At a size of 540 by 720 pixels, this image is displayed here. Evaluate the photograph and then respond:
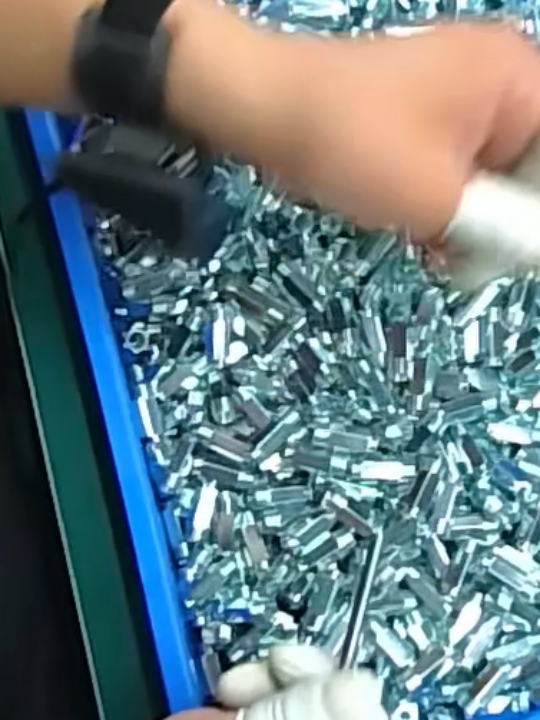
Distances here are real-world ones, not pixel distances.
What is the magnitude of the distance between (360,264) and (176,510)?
0.138 m

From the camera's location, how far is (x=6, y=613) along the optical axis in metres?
0.492

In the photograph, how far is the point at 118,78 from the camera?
324 millimetres

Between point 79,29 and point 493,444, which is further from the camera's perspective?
point 493,444

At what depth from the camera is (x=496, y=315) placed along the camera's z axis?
39.7 cm

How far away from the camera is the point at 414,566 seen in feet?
1.229

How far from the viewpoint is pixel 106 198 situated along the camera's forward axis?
34.9 centimetres

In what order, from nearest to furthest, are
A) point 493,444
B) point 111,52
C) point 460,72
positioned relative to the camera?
point 460,72 → point 111,52 → point 493,444

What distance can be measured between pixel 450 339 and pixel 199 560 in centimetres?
15.2

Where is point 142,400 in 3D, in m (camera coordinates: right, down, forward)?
(-0.056, 0.019, 0.394)

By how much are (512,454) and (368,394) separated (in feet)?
0.230

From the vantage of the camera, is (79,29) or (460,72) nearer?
(460,72)

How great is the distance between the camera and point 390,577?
0.366 metres

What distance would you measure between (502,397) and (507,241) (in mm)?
119

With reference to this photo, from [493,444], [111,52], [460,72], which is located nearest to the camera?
[460,72]

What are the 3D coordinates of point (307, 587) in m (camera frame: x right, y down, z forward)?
(0.016, 0.101, 0.372)

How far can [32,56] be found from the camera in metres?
0.336

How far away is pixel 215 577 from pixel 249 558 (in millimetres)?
17

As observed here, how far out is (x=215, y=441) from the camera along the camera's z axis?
38.9 cm

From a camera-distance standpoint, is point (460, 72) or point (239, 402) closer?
point (460, 72)

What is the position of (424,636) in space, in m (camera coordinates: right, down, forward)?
(0.069, 0.124, 0.372)

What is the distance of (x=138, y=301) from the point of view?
42.0cm
